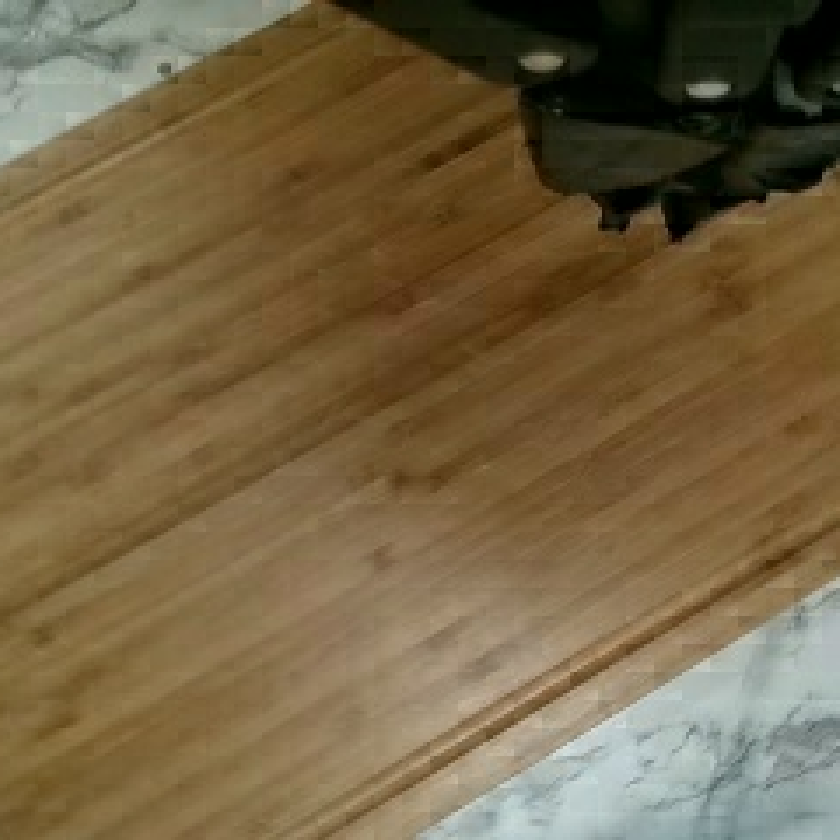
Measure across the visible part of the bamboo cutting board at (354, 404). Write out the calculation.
Actual span: about 29.3 cm
Edges: (184, 77), (537, 757)
Apparent span = sqrt((537 - 184)^2 + (757 - 77)^2) = 766 px
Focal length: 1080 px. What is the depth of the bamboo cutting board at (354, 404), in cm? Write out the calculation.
Distance from the camera = focal length * actual span / apparent span = 1080 * 29.3 / 766 = 41.3 cm
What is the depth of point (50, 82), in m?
0.450
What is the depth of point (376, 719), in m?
0.380
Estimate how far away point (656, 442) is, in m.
0.398
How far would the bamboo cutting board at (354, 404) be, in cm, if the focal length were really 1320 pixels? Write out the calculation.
Distance from the camera = focal length * actual span / apparent span = 1320 * 29.3 / 766 = 50.5 cm
